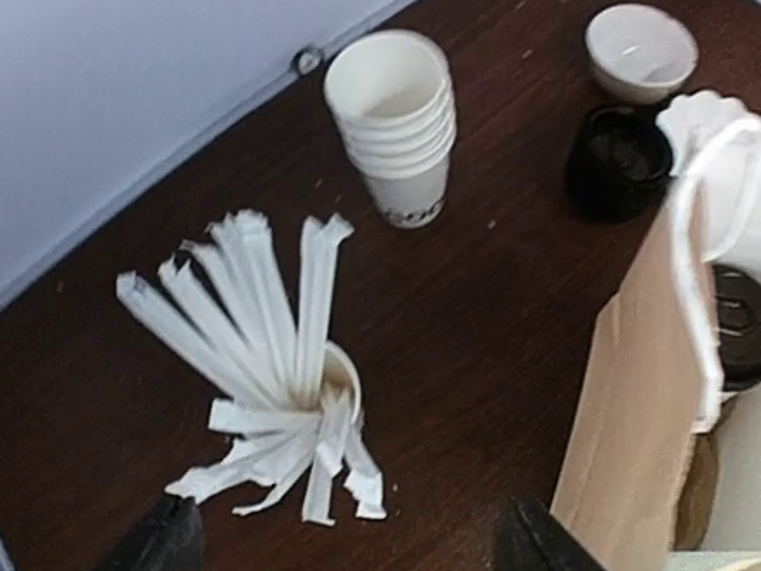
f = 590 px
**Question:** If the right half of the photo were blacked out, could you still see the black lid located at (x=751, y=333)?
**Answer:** no

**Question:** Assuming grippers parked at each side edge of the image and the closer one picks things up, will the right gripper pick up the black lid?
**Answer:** yes

